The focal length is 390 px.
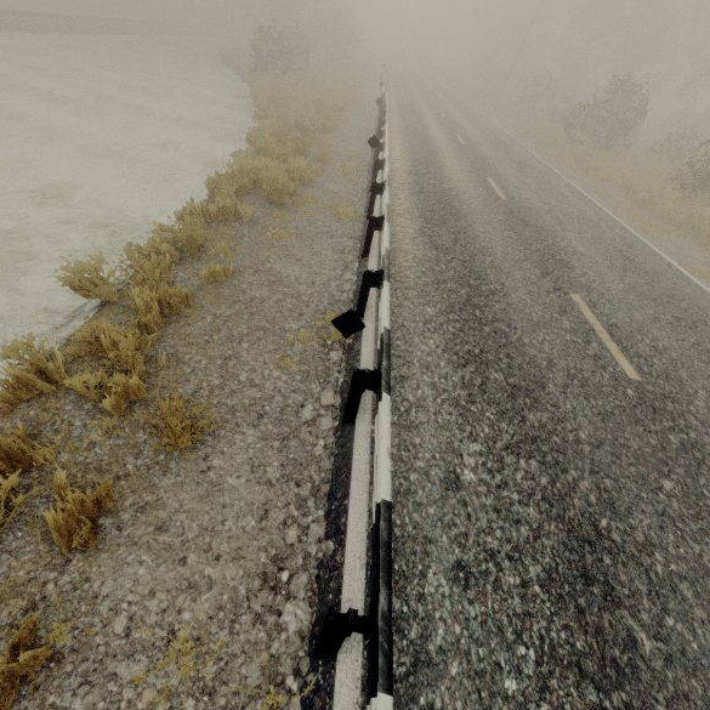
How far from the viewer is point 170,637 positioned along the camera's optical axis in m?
2.57

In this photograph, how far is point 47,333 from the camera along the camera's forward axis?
5.19 meters

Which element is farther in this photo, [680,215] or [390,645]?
[680,215]

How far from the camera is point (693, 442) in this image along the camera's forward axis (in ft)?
15.1

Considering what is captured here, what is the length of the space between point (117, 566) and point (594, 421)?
4928 millimetres

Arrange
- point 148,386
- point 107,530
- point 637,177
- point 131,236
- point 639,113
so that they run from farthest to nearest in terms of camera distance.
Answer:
point 639,113 → point 637,177 → point 131,236 → point 148,386 → point 107,530

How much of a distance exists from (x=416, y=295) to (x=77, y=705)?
5.68m

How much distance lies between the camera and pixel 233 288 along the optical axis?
19.7ft

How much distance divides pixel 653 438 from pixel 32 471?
20.8ft

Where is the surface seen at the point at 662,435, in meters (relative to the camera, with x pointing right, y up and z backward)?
(3.51, -0.91, -4.61)

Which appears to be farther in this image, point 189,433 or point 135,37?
point 135,37

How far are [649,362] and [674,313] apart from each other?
2.24 metres

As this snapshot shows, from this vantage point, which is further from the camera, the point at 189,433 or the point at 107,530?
the point at 189,433

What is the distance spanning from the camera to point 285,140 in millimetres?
13799

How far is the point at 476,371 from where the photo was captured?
5.02 metres

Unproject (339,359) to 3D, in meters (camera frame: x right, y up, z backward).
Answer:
(-0.21, -0.05, -5.08)

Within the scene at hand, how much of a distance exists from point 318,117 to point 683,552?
17219 millimetres

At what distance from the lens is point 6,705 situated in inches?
89.3

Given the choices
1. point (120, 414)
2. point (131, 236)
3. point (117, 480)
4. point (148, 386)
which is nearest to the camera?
point (117, 480)

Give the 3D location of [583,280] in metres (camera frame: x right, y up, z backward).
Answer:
(4.38, 1.44, -7.58)

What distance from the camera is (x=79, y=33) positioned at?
33.2m

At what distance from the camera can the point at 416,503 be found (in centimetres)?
355
